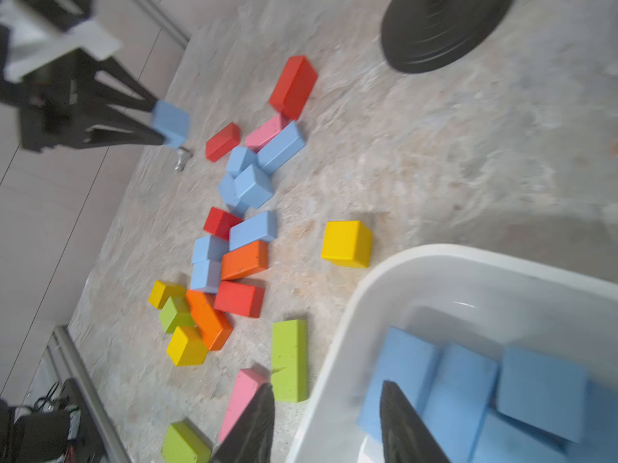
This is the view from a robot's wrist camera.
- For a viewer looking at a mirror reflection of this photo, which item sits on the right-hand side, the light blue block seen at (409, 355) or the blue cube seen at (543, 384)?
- The light blue block
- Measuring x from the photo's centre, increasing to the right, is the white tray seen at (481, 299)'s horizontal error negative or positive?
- Positive
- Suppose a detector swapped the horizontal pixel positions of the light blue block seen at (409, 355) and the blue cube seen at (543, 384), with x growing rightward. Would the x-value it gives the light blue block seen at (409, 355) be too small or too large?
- Too large
